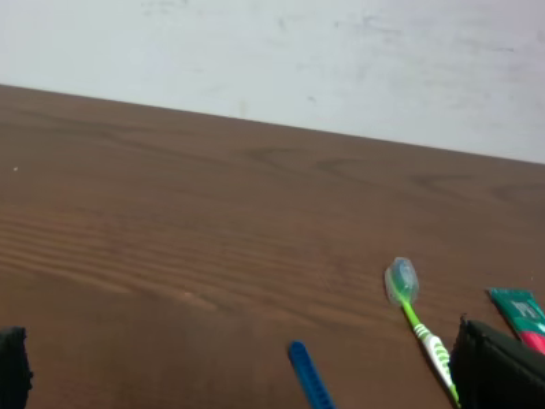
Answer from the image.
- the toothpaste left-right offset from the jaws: right 22 centimetres
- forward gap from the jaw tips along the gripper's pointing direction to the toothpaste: 20 centimetres
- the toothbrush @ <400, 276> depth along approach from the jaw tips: 21 centimetres
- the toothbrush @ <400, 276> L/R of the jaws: right
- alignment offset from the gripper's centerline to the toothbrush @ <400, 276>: right 13 centimetres and down 14 centimetres
